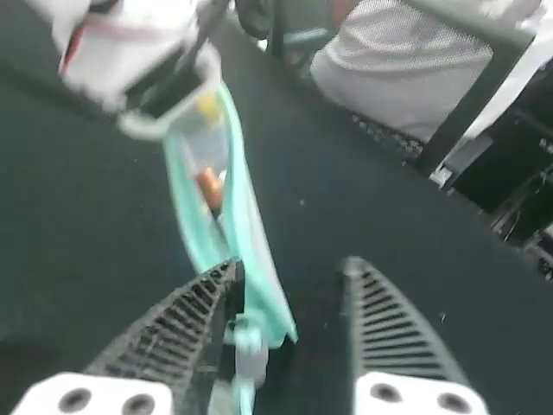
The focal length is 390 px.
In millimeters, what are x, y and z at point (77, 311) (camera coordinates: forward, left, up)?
(300, 148, -84)

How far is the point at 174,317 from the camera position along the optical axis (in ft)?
0.323

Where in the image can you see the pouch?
(235, 203)

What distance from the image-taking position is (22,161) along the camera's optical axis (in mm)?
373

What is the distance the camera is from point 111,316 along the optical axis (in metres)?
0.304

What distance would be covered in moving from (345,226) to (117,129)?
10.47 inches

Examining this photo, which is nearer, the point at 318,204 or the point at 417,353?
the point at 417,353

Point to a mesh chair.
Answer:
[406, 52]

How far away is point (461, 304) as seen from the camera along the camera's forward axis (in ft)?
1.267

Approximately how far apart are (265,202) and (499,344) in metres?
0.260

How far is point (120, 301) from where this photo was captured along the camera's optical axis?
0.312m

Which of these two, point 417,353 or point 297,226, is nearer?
point 417,353

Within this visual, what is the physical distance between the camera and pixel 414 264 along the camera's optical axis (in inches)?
15.90

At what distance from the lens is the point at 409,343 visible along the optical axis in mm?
90

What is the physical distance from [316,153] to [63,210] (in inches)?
10.98

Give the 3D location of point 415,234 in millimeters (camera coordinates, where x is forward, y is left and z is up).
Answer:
(430, -157, -36)

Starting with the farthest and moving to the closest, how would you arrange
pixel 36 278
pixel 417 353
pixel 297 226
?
pixel 297 226
pixel 36 278
pixel 417 353

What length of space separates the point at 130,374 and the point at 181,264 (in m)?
0.268

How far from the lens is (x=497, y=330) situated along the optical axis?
1.237 ft
